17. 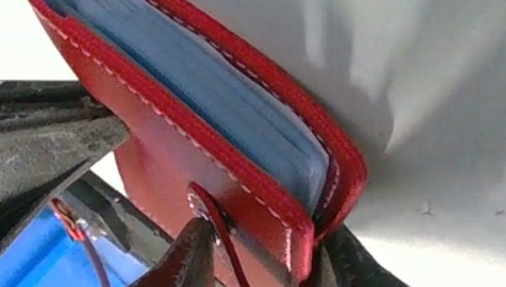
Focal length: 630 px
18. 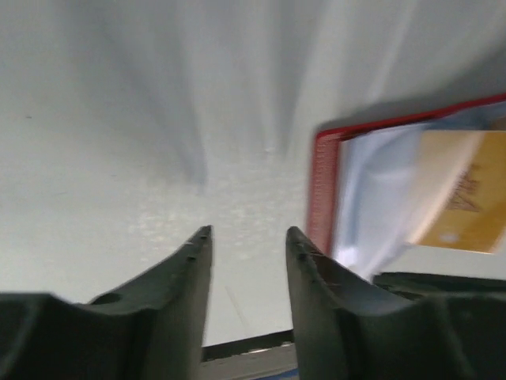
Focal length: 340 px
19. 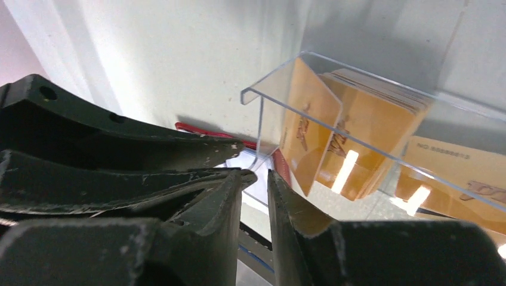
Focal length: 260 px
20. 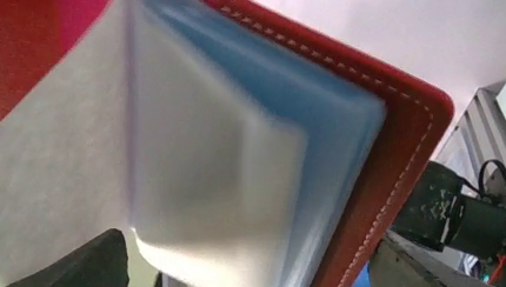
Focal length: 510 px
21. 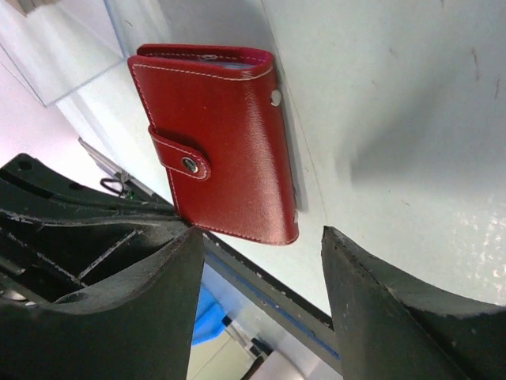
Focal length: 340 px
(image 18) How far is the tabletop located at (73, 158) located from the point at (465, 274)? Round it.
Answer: roughly 32 centimeters
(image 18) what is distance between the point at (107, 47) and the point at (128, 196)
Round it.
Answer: roughly 6 centimeters
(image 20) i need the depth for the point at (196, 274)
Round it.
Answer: roughly 16 centimeters
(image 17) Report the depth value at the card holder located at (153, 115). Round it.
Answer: roughly 12 centimeters
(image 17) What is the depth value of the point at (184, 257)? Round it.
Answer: roughly 11 centimeters
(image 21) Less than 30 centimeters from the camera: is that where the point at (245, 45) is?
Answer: yes
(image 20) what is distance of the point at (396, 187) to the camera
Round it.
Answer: roughly 13 centimeters
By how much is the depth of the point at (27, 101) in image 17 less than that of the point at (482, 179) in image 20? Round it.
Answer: 48 centimeters
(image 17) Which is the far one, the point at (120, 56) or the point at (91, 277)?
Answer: the point at (91, 277)
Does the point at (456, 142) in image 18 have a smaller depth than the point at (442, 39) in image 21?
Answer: no
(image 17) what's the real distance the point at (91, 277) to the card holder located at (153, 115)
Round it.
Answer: roughly 59 centimeters
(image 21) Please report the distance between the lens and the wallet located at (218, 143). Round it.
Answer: roughly 16 centimeters
